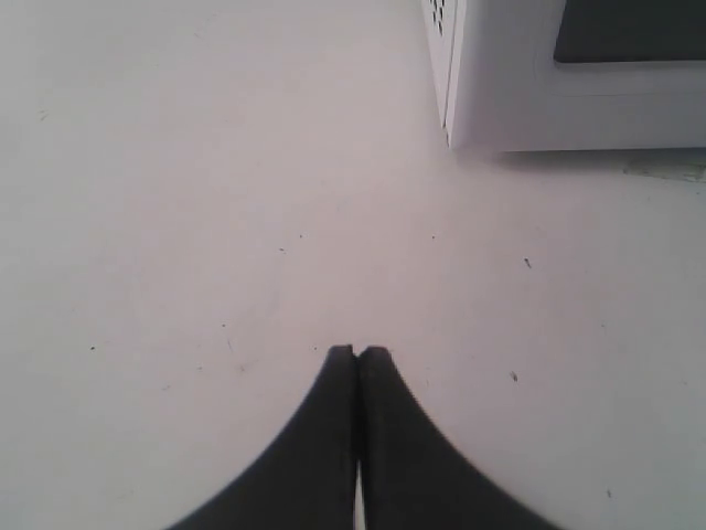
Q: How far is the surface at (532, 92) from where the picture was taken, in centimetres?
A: 28.7 cm
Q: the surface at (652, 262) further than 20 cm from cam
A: yep
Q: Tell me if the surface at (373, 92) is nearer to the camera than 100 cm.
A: yep
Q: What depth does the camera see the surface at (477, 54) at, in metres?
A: 0.271 m
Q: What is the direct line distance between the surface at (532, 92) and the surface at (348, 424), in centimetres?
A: 24.8 cm
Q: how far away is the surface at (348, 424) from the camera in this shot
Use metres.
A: 0.085 m
